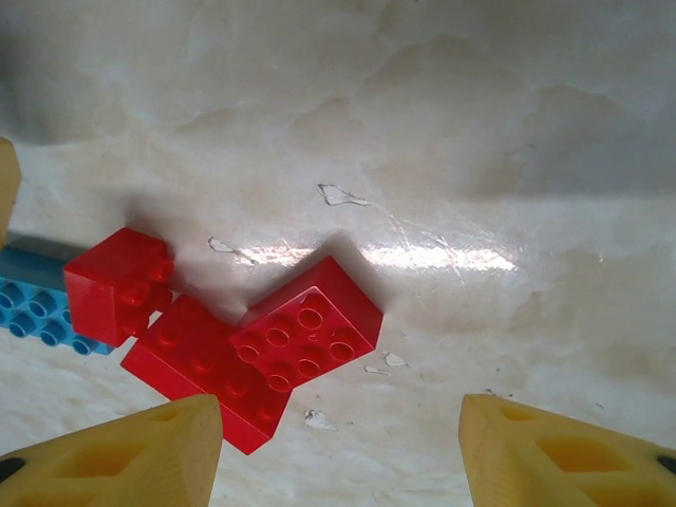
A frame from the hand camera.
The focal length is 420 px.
Is the surface at (358, 99) nearer to the camera than the surface at (319, 270), or the other way round?
=> The surface at (358, 99)
Is the surface at (406, 238) nearer to the camera than the surface at (322, 420), or the other way round?
=> The surface at (406, 238)
Is the surface at (436, 222) nearer to the camera than the surface at (554, 393), or the other way round?
=> The surface at (436, 222)
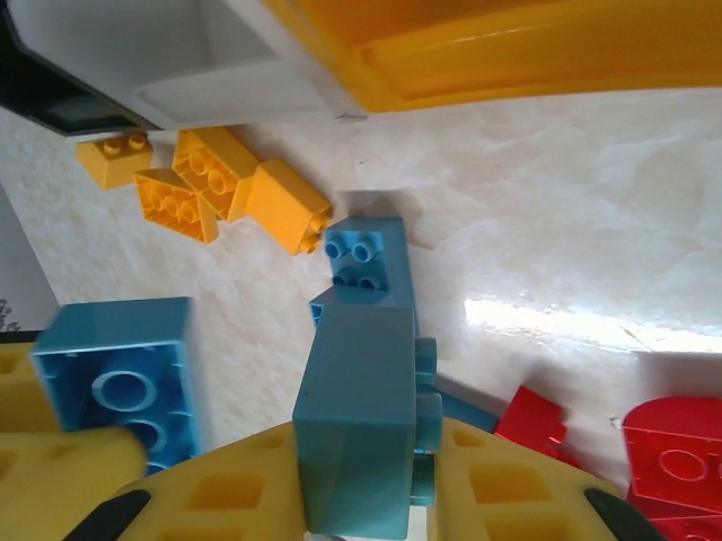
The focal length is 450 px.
Is the surface at (282, 400) nearer to the camera than the surface at (622, 285), or the other way round?
=> The surface at (622, 285)
Is the surface at (24, 416) nearer to the camera than the surface at (443, 396), or the other way round?
=> The surface at (24, 416)
Is the surface at (106, 61) nearer to the camera than the surface at (667, 112), or the other way round?
=> The surface at (667, 112)
